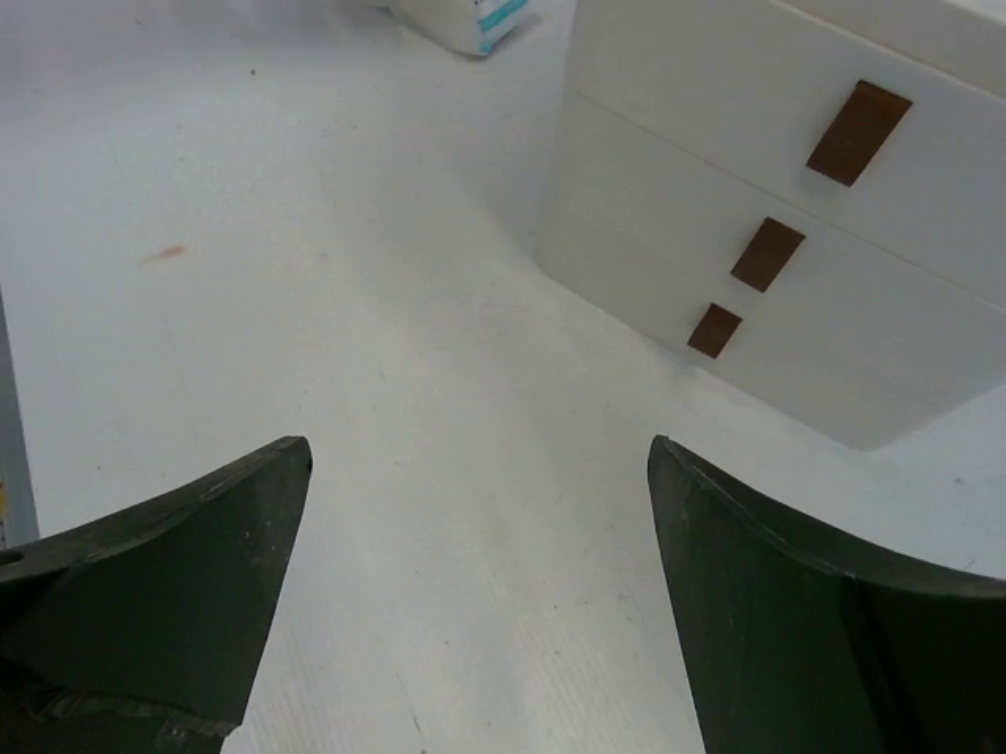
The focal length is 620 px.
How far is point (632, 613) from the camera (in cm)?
34.1
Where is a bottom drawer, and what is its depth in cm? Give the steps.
Position in the image: (791, 369)
Endpoints: (540, 230), (908, 433)
Size in the image = √((908 − 540)² + (433 − 230)²) = 420 px
Real size ≈ 25.1 cm
Distance = focal length × real size ÷ size in the image = 620 × 25.1 ÷ 420 = 37.1 cm
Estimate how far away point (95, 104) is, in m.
0.480
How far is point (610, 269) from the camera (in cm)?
38.8
